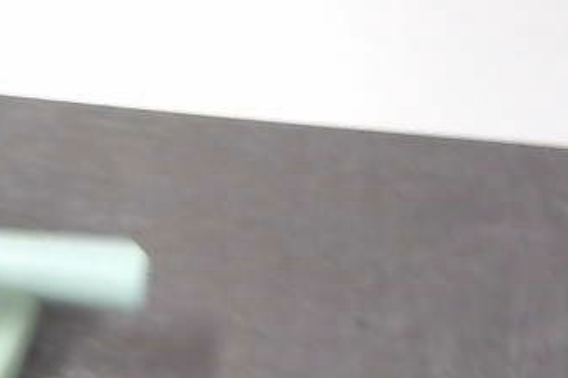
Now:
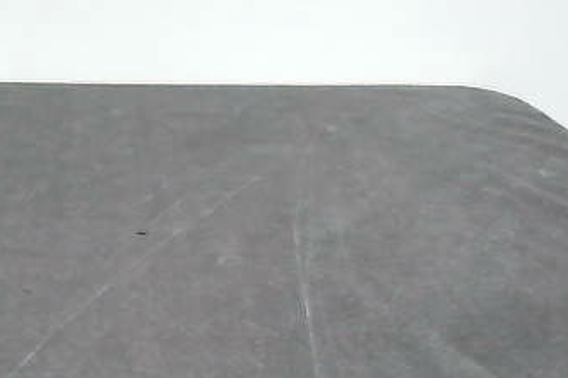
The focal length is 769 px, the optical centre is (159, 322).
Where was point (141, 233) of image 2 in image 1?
[361, 324]
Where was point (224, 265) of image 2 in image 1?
[437, 375]
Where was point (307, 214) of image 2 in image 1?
[527, 321]
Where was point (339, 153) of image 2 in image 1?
out of view
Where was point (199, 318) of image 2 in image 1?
out of view
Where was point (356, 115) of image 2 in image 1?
out of view
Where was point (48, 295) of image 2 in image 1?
out of view
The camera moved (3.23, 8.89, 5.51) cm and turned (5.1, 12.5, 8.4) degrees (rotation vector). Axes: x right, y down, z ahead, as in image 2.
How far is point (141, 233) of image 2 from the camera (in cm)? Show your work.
Same point in image 1: (361, 324)
Lens distortion: small
With the camera's turn undone = (361, 324) rotated by (-5.1, -12.5, -8.4) degrees = (193, 375)
Disparity in y = 375 - 233 = 142 px
Pixels from centre = 375 - 322 = 53 px
Depth = (focal length * move down - pixels from centre * move ahead) / disparity = (769 * 8.89 - 53 * 5.51) / 142 = (6836.41 - 292.03) / 142 = 6544.38 / 142 = 46.1 cm
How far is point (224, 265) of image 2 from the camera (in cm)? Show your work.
Same point in image 1: (437, 375)
Lens distortion: small
With the camera's turn undone = (437, 375) rotated by (-5.1, -12.5, -8.4) degrees = (270, 412)
Disparity in y = 412 - 265 = 147 px
Pixels from centre = 412 - 322 = 90 px
Depth = (focal length * move down - pixels from centre * move ahead) / disparity = (769 * 8.89 - 90 * 5.51) / 147 = (6836.41 - 495.9) / 147 = 6340.51 / 147 = 43.1 cm
